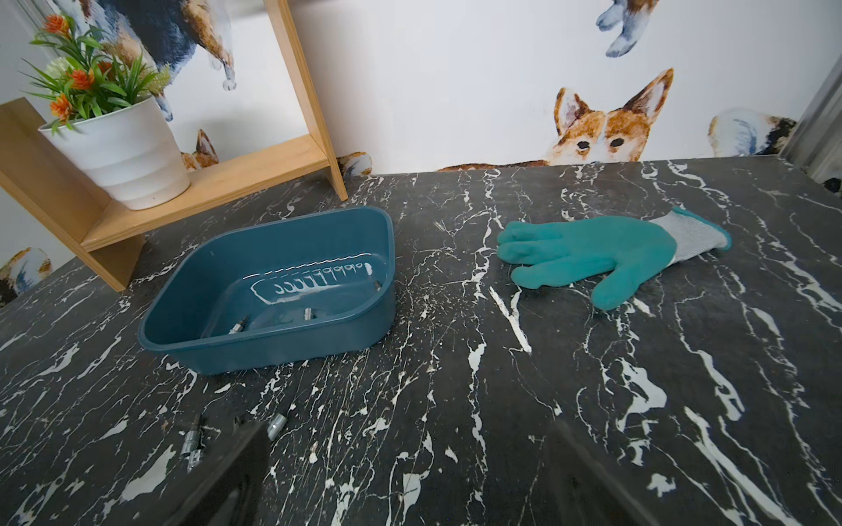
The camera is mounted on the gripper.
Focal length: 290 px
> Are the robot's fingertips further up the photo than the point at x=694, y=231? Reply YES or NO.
NO.
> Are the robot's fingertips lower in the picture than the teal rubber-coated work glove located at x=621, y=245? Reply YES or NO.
YES.
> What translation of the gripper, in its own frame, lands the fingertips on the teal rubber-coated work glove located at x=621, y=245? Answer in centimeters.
The hand-frame displacement from the fingertips to the teal rubber-coated work glove located at x=621, y=245 is 22.2 centimetres right, 3.2 centimetres down and 22.5 centimetres forward.
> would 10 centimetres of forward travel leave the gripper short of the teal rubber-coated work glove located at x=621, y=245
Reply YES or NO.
YES
